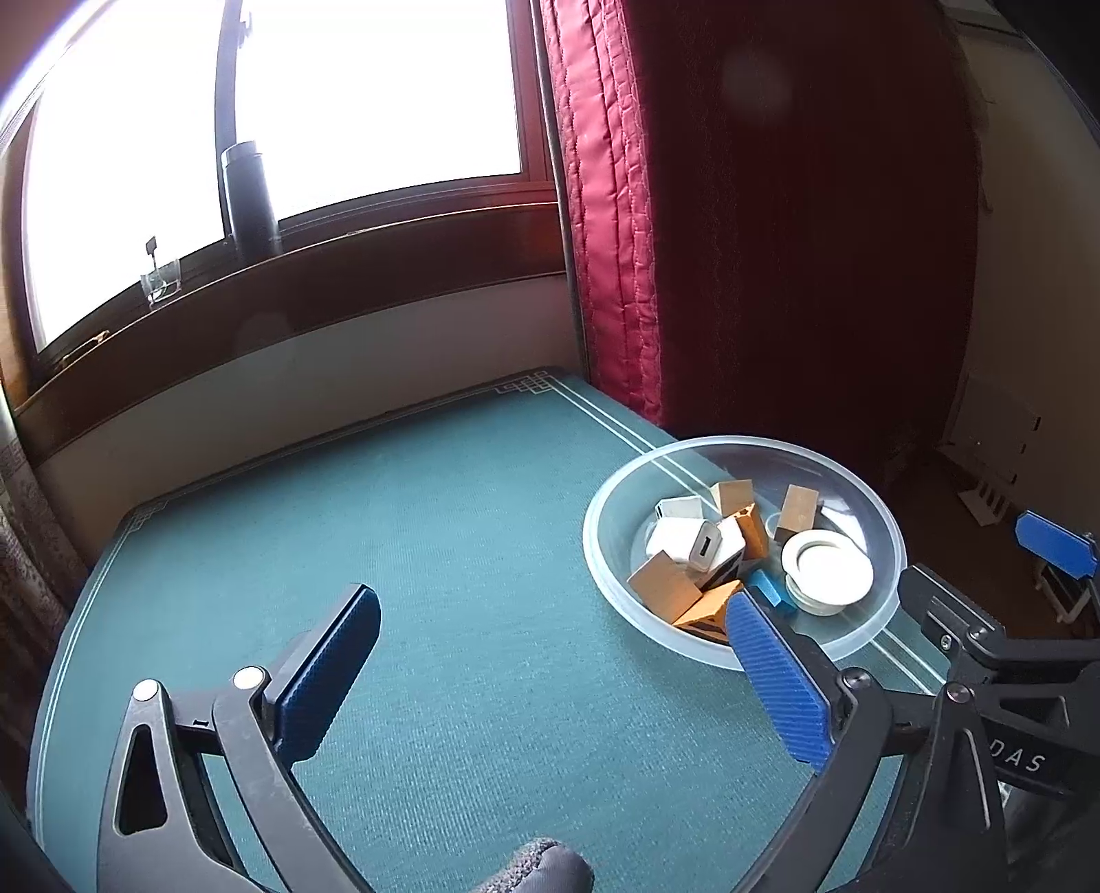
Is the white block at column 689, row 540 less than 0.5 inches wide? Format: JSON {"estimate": false}
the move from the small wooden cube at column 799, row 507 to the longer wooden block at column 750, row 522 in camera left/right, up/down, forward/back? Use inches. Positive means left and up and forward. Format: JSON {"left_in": 2.5, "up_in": -0.2, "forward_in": -1.4}
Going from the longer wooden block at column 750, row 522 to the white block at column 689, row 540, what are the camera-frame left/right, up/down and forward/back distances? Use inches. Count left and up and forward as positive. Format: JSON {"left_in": 1.7, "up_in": -0.3, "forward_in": -0.2}
